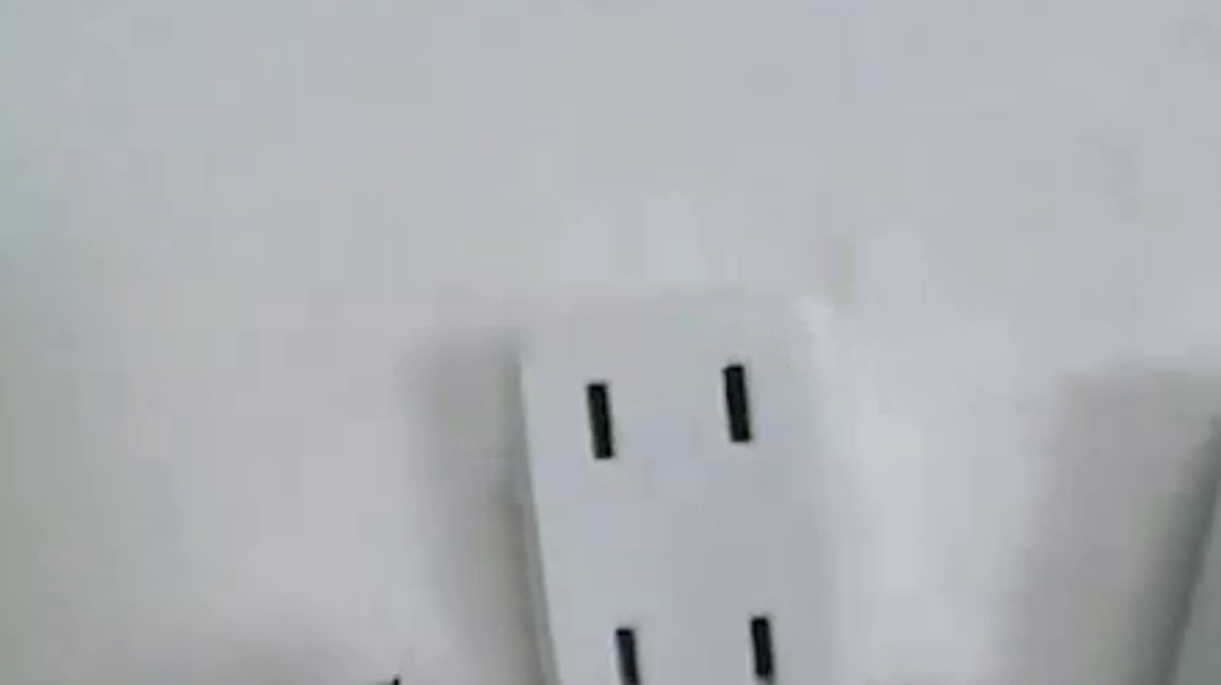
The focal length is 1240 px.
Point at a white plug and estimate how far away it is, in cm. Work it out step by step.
Location: (686, 559)
Edge pixels: (539, 587), (838, 558)
Apparent span = sqrt((838 - 539)**2 + (587 - 558)**2) = 300 px
True span ~ 3.1 cm
Depth = focal length * true span / apparent span = 1240 * 3.1 / 300 = 12.8 cm
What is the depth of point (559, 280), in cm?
14.1
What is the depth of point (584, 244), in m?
0.140
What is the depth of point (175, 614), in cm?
15.8
